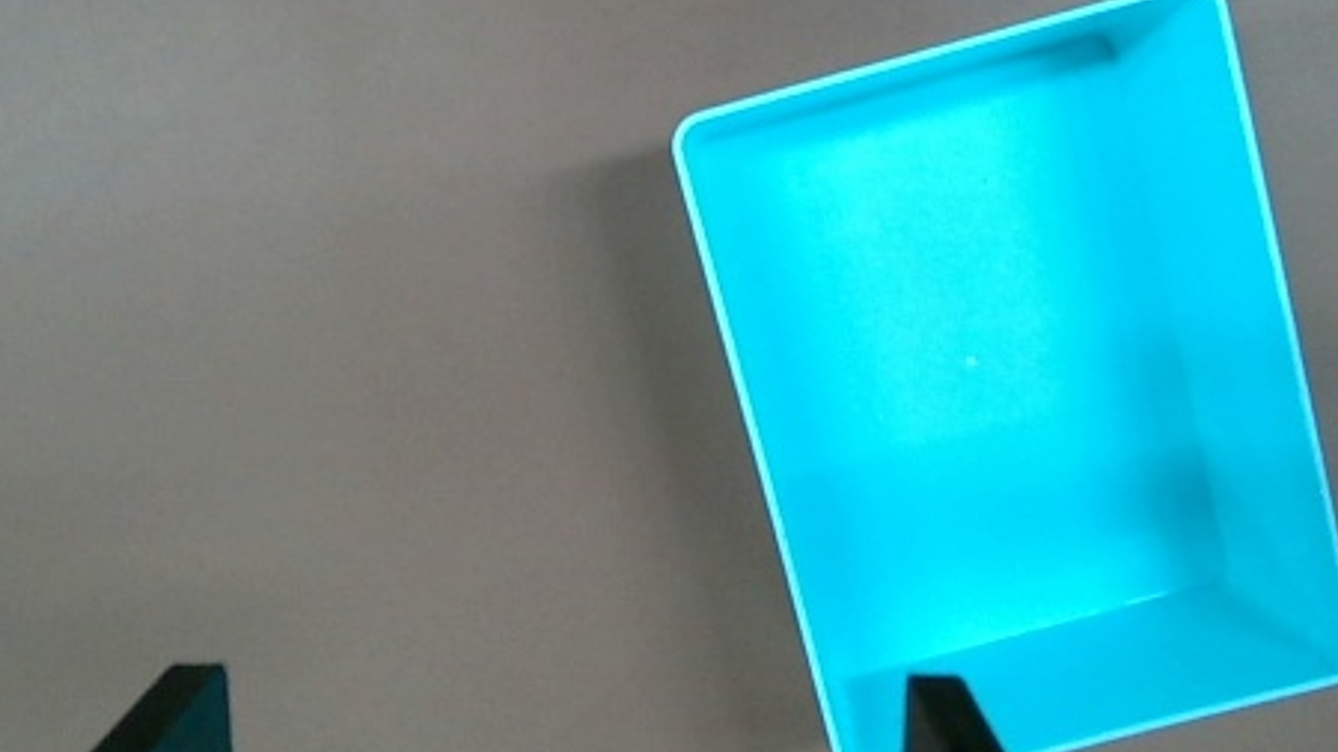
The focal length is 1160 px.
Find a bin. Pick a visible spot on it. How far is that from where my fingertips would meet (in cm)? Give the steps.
Where the fingertips would meet: at (576, 697), depth ~ 16.4 cm
Bin: at (1089, 676), depth ~ 55.8 cm
Ahead = object depth - fingertip depth = 55.8 - 16.4 = 39.4 cm
Right of the fingertips ~ 22.4 cm
Down from the fingertips ~ 13.4 cm
Straight-line distance = sqrt(ahead**2 + right**2 + down**2) = sqrt(39.4**2 + 22.4**2 + 13.4**2) = 47.3 cm
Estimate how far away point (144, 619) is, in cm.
61.0
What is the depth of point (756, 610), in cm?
61.0
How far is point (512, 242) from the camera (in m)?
0.590
